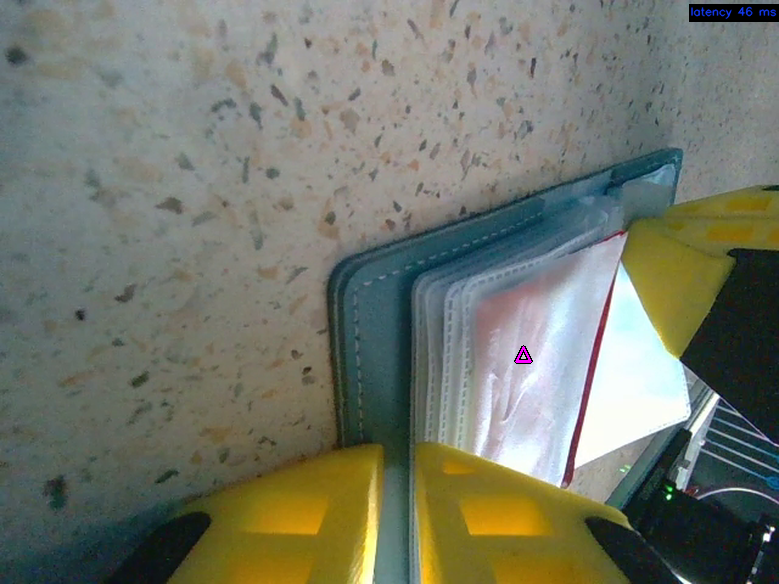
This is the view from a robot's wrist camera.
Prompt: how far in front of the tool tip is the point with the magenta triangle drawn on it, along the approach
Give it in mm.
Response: 15 mm

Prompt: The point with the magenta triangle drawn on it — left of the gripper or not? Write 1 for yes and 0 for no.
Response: 0

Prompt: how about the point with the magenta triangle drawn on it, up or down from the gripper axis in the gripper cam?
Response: Up

